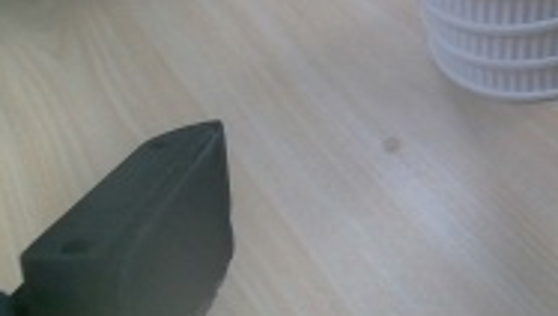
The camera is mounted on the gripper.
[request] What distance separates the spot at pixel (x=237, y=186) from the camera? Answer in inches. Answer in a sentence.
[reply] In this image, the depth of the spot at pixel (x=237, y=186) is roughly 9 in.
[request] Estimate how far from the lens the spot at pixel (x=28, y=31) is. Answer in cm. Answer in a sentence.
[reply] The estimated depth of the spot at pixel (x=28, y=31) from the camera is 35 cm.
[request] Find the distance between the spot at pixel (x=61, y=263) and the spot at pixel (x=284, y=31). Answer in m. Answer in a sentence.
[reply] The segment joining the spot at pixel (x=61, y=263) and the spot at pixel (x=284, y=31) has a length of 0.21 m.
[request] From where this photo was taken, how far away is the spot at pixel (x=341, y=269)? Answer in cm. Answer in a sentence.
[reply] The range from the camera to the spot at pixel (x=341, y=269) is 19 cm.
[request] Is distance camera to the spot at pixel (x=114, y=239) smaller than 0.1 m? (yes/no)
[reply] Yes.
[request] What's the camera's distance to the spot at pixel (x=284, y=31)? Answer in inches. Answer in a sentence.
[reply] The spot at pixel (x=284, y=31) has a depth from the camera of 11 in.
